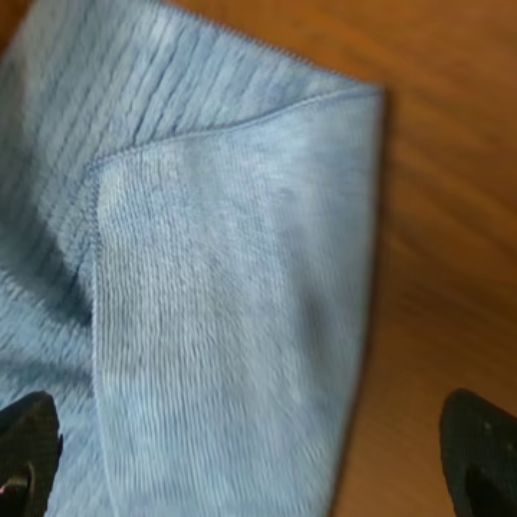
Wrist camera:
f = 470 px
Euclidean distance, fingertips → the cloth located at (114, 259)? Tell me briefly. The cloth located at (114, 259) sits 12.4 centimetres from the gripper's fingertips.
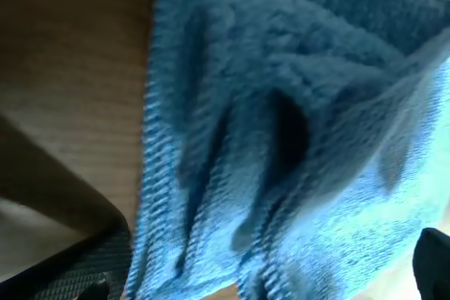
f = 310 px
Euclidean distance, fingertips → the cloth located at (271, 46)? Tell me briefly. The cloth located at (271, 46) sits 5.8 centimetres from the gripper's fingertips.
